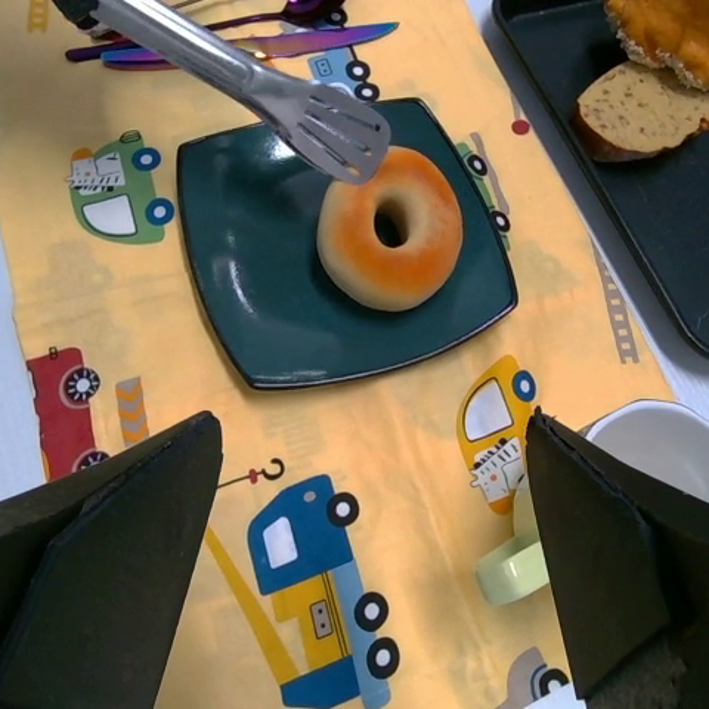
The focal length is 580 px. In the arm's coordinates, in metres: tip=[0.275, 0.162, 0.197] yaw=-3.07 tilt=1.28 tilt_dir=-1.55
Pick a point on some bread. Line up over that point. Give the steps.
Bread: pixel (390, 229)
Going straight down, the gripper lands at: (338, 517)
Gap right in the picture ≈ 0.023 m
Gap up in the picture ≈ 0.162 m
Picture right, in the arm's axes = (cos(yaw), sin(yaw)) = (cos(-3.07), sin(-3.07)) = (-0.997, -0.072)
Picture up, in the arm's axes = (-sin(yaw), cos(yaw)) = (0.072, -0.997)
Move = gap right * picture right + gap up * picture up = 0.023 * (-0.997, -0.072) + 0.162 * (0.072, -0.997) = (-0.011, -0.163) m
Target = tip + move = (0.275, 0.162) + (-0.011, -0.163) = (0.264, -0.001) m
Distance to move = sqrt((-0.011)^2 + (-0.163)^2) = 0.163 m
Lined up before moving (within 0.02 m)? 0.163 >= 0.02, so no
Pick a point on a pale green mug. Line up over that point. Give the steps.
Pale green mug: pixel (663, 458)
Going straight down, the gripper lands at: (338, 517)
Gap right in the picture ≈ 0.139 m
Gap up in the picture ≈ 0.016 m
Picture right, in the arm's axes = (cos(yaw), sin(yaw)) = (cos(-3.07), sin(-3.07)) = (-0.997, -0.072)
Picture up, in the arm's axes = (-sin(yaw), cos(yaw)) = (0.072, -0.997)
Move = gap right * picture right + gap up * picture up = 0.139 * (-0.997, -0.072) + 0.016 * (0.072, -0.997) = (-0.137, -0.026) m
Target = tip + move = (0.275, 0.162) + (-0.137, -0.026) = (0.138, 0.136) m
Distance to move = sqrt((-0.137)^2 + (-0.026)^2) = 0.139 m
Lined up before moving (within 0.02 m)? 0.139 >= 0.02, so no
